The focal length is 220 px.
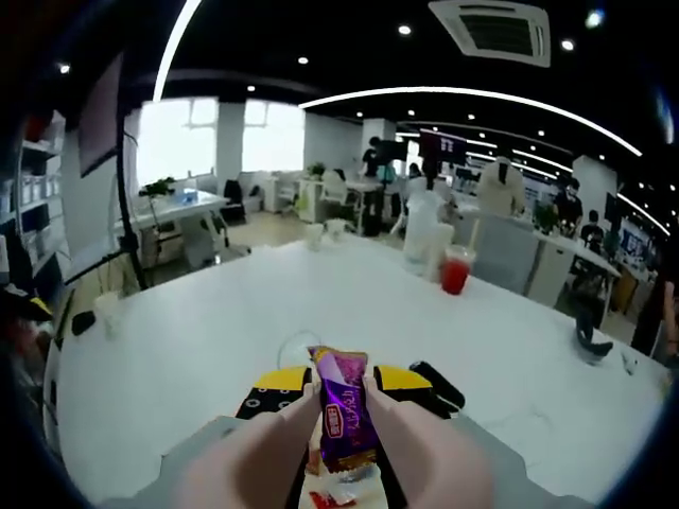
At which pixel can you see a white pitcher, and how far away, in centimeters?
(422, 237), 65.3 centimeters

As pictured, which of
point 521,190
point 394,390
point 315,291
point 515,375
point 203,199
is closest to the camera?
point 394,390

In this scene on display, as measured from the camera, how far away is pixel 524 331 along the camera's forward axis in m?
0.42

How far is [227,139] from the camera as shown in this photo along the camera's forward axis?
12.361 feet

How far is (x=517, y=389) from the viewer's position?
27.3 cm

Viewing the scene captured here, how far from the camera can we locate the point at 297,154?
5.14m

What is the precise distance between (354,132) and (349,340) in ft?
22.81

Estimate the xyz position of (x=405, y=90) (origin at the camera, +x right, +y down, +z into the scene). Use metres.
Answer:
(1.051, -2.912, 2.860)

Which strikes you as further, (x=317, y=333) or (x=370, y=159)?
(x=370, y=159)

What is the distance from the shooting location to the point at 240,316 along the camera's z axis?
44.6cm

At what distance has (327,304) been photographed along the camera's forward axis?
0.52m

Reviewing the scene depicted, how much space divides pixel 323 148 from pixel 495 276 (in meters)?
5.65

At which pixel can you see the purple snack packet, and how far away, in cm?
(344,416), 8.7 cm

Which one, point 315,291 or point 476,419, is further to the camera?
point 315,291

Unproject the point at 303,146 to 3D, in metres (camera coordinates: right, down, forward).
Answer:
(-1.024, -2.996, 5.186)

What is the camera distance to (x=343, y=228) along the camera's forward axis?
35.60 inches

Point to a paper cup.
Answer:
[106,313]

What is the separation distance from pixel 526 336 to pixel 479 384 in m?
0.24

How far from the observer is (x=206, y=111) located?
3.15 metres

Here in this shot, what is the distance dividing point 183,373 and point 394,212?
4.17 metres
